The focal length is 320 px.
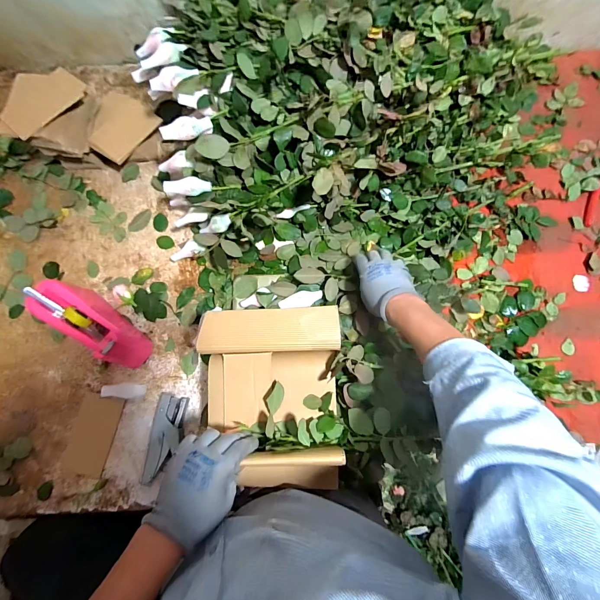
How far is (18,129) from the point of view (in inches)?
23.34

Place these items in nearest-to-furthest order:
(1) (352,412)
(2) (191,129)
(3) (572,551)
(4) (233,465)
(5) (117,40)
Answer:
(3) (572,551) < (4) (233,465) < (1) (352,412) < (2) (191,129) < (5) (117,40)

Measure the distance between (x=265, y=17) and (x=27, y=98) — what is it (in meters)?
0.478

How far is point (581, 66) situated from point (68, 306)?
127.7 centimetres

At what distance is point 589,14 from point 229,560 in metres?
1.263

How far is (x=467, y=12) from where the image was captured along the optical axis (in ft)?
2.179

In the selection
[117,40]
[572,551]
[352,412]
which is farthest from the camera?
[117,40]

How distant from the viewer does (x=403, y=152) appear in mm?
618

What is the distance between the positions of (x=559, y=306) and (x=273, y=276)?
0.583 meters

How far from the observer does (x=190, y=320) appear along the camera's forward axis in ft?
2.126

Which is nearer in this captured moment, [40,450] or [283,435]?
[283,435]

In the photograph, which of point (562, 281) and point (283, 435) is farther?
point (562, 281)

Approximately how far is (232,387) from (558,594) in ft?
1.411

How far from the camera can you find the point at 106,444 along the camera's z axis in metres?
0.584

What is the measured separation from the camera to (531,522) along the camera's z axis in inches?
8.73

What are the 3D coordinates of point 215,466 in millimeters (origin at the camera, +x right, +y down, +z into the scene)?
(-101, 200, 388)

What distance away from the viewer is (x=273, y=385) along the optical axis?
0.522 metres

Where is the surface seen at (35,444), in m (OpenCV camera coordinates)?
(-0.479, 0.262, 0.583)

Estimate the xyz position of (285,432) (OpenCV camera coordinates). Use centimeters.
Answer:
(-2.3, 20.9, 50.7)

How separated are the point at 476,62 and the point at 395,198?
0.236 meters

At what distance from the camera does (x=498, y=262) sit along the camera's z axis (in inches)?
26.27

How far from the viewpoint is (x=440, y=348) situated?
39.7 centimetres

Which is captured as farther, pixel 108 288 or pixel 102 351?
pixel 108 288
